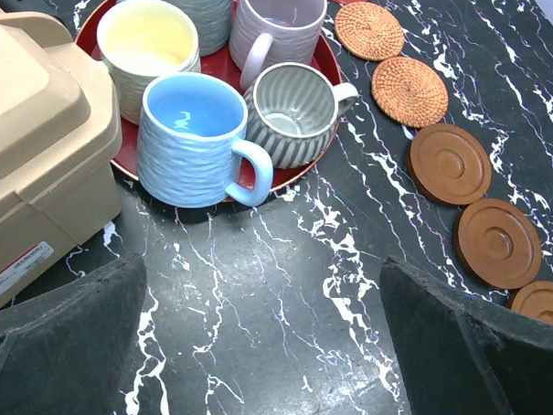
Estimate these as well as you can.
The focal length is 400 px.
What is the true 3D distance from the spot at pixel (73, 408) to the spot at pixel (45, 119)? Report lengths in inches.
Roughly 6.1 in.
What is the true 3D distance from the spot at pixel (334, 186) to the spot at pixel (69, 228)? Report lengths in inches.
Roughly 10.9 in.
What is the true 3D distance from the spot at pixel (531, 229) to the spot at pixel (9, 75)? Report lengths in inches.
Roughly 21.0 in.
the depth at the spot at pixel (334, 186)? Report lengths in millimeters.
Roughly 456 mm.
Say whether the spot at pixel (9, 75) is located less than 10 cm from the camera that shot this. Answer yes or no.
No.
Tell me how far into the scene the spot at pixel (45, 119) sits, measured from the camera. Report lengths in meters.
Roughly 0.197 m.
